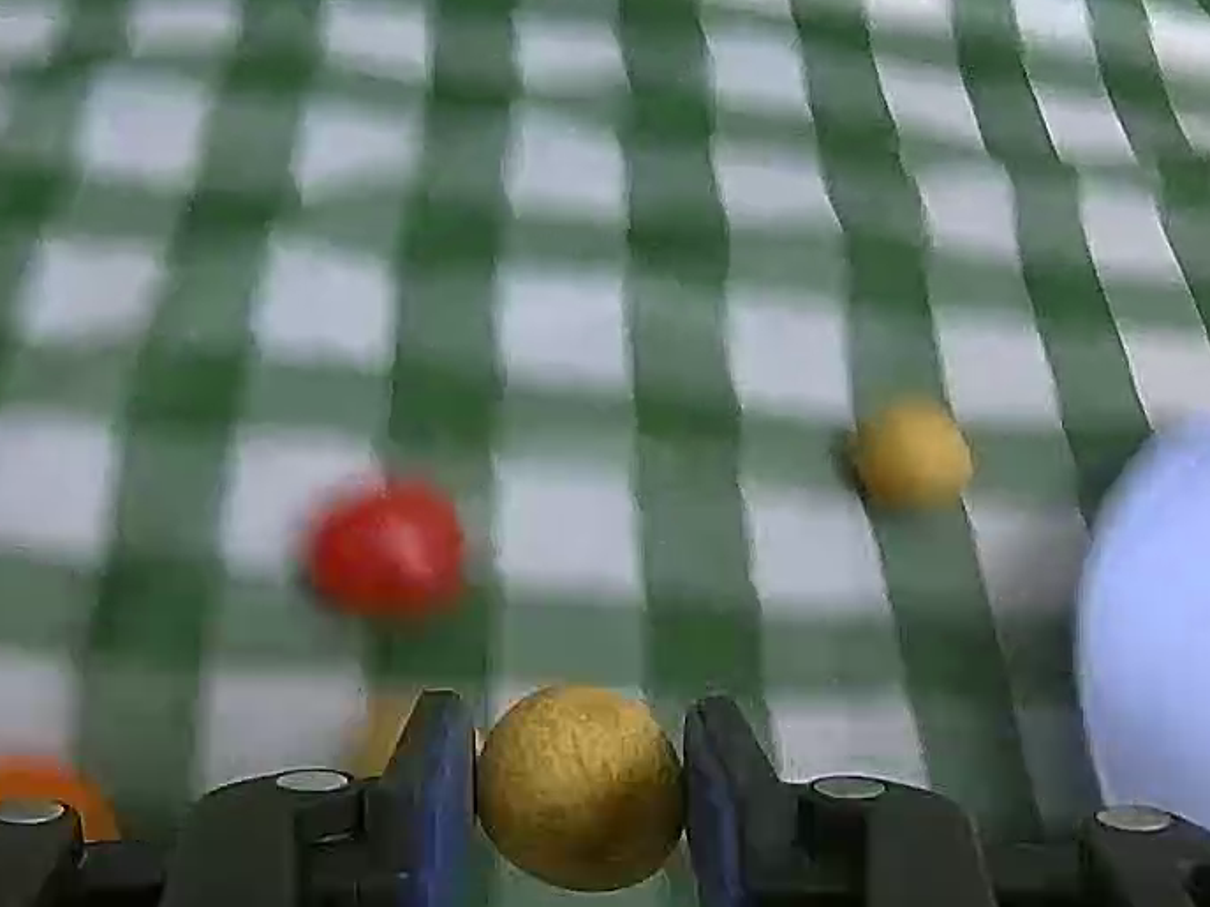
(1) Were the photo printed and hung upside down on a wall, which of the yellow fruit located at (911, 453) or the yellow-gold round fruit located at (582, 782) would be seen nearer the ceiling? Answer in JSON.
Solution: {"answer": "the yellow-gold round fruit"}
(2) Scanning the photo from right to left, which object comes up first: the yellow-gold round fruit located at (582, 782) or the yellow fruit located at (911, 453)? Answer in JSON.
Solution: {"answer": "the yellow fruit"}
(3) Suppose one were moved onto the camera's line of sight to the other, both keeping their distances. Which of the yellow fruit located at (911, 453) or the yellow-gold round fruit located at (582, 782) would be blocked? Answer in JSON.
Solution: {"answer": "the yellow fruit"}
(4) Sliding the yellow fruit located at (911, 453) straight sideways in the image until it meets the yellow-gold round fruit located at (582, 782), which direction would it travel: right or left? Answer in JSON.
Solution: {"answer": "left"}
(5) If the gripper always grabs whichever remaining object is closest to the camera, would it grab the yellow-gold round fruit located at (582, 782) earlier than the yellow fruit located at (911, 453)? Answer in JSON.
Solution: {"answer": "yes"}
